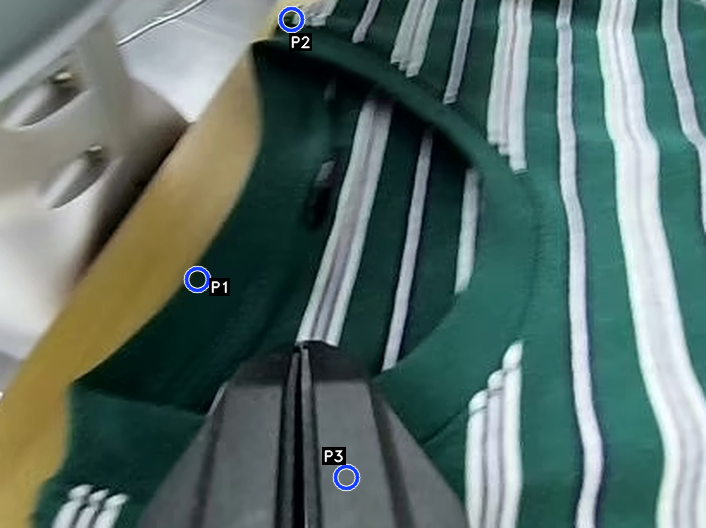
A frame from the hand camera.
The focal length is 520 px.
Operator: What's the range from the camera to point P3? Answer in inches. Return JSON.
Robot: {"result_in": 2.4}
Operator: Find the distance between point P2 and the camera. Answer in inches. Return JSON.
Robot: {"result_in": 6.5}
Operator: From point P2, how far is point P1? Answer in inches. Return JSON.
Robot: {"result_in": 3.8}
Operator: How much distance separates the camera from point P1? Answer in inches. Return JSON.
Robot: {"result_in": 4.5}
